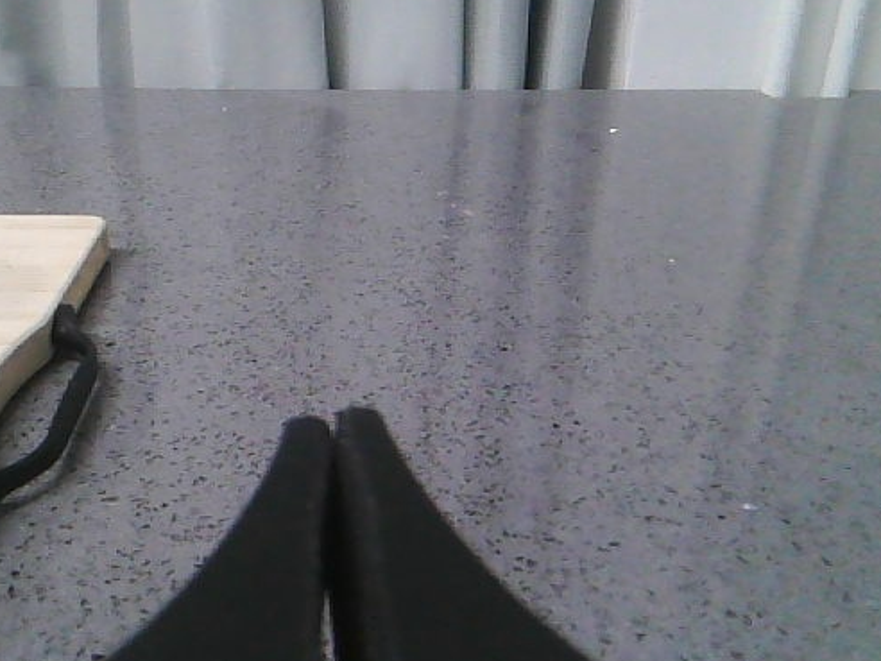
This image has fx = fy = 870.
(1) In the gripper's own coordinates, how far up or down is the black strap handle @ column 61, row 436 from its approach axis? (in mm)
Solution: down: 76 mm
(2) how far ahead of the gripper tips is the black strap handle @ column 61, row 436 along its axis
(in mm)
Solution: 128 mm
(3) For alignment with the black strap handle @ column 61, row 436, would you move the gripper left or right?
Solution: left
